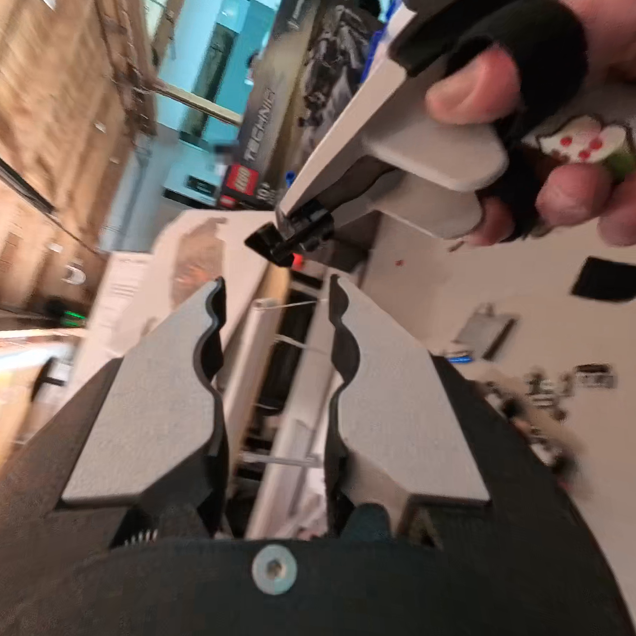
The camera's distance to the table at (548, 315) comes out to 29.2 cm.
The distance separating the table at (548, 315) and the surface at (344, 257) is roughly 36.9 cm.
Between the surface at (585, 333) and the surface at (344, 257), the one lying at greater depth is the surface at (344, 257).
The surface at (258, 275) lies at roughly 41.6 cm from the camera.
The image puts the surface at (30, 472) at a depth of 6.0 cm.
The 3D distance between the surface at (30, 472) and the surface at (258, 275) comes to 36.5 cm.
